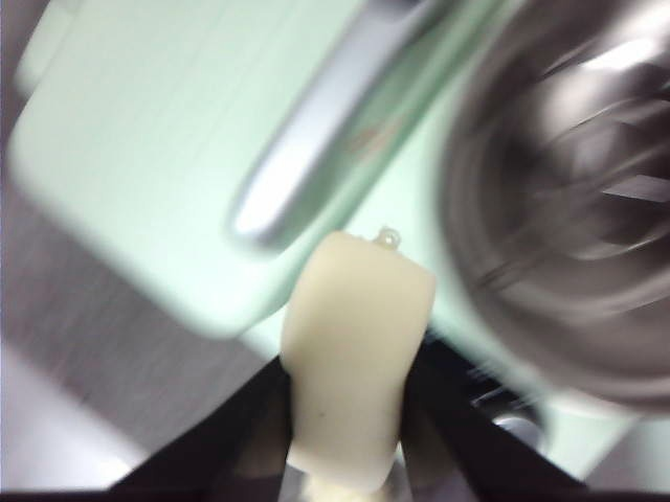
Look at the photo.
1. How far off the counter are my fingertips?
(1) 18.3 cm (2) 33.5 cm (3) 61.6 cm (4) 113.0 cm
1
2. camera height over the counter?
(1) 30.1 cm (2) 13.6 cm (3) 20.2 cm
1
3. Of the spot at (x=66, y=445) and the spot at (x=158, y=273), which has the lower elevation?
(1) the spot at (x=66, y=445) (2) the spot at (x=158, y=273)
1
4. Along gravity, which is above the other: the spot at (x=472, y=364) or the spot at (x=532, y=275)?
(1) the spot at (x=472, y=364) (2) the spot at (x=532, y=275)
2
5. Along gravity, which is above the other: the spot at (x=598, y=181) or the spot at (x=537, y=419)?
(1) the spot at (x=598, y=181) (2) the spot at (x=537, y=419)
1
